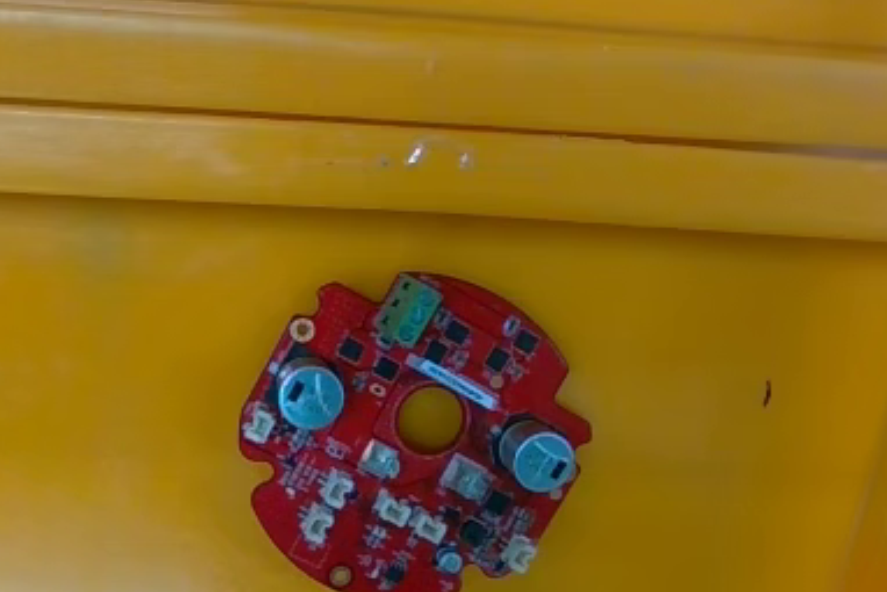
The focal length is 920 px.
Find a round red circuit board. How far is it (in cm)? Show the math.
Pixel: (344, 493)
Edges: (332, 585), (490, 293)
Span in pixels = sqrt((490 - 332)^2 + (585 - 293)^2) = 332 px
Actual span ≈ 9.0 cm
Depth = focal length * actual span / span in pixels = 920 * 9.0 / 332 = 24.9 cm
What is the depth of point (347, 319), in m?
0.236
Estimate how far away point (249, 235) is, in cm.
23.1
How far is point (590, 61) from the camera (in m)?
0.160
